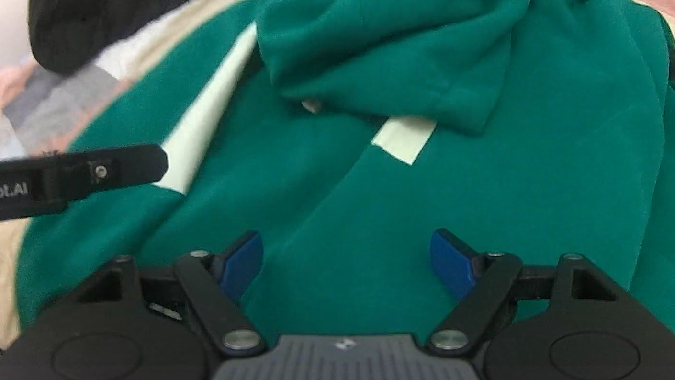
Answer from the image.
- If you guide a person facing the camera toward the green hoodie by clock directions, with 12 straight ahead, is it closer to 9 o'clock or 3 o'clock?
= 9 o'clock
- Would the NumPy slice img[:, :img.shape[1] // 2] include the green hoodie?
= no
